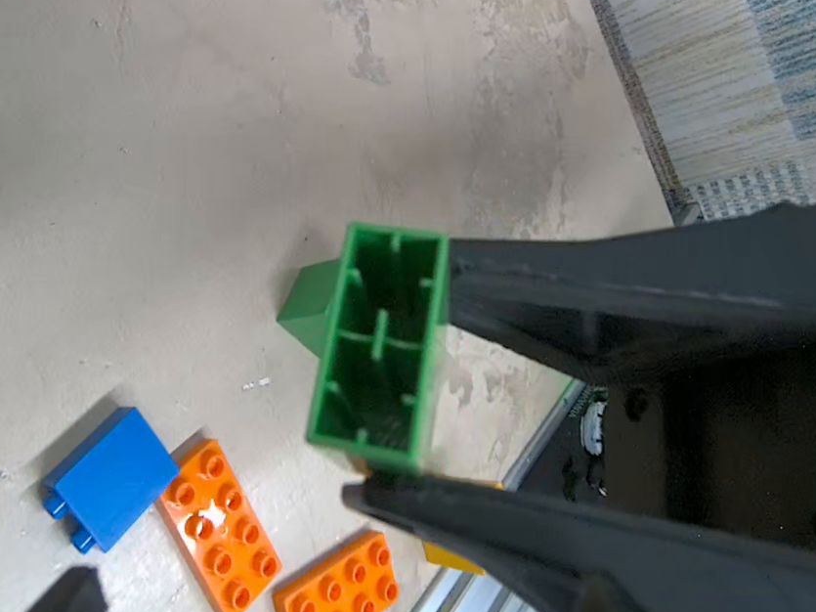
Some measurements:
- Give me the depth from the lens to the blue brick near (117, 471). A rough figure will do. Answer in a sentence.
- The camera is separated from the blue brick near (117, 471) by 24cm.
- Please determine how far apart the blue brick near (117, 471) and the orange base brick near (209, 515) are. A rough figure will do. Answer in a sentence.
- distance from the blue brick near (117, 471) to the orange base brick near (209, 515) is roughly 5cm
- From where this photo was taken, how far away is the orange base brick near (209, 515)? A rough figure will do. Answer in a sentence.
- The orange base brick near (209, 515) appears at a camera distance of 27cm.
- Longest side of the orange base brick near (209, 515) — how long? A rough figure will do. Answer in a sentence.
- End to end, the orange base brick near (209, 515) spans about 6cm.
